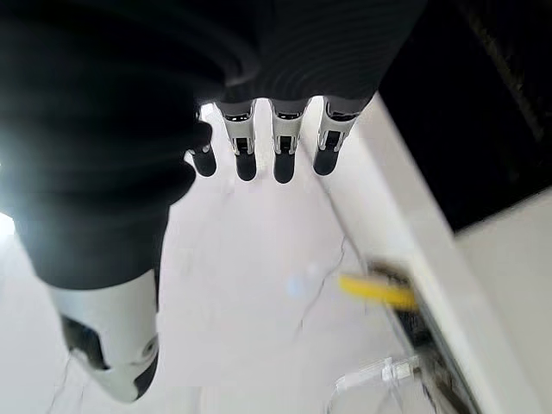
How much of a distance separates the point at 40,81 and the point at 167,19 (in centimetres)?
2.5

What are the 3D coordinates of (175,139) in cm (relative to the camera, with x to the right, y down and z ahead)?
(-1.9, -1.8, 6.1)

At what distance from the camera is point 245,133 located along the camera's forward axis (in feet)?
0.53

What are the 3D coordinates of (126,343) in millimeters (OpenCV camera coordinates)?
(-34, 31, 69)

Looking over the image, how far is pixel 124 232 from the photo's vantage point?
6.1 centimetres

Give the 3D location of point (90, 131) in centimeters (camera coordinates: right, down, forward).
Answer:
(-3.1, -1.6, 5.0)

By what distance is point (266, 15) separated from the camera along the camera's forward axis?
0.202ft

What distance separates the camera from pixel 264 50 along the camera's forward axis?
70 millimetres

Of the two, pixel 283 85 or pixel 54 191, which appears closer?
pixel 54 191

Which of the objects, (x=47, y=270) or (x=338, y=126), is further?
(x=338, y=126)

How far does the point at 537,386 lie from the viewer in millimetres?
331

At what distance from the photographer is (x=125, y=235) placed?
2.43 inches

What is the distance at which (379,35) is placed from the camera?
0.07 metres

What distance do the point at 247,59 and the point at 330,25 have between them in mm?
22

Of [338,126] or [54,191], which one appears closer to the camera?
[54,191]

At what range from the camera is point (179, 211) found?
37.20 inches

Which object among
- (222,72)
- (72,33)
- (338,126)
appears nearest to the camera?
(72,33)

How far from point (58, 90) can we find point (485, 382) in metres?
0.43

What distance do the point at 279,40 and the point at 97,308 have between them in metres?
0.08

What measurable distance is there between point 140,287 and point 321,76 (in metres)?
0.08

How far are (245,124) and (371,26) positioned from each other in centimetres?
9.0

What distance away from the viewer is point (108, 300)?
0.208 ft

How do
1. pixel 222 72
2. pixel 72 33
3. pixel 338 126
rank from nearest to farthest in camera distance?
pixel 72 33
pixel 222 72
pixel 338 126
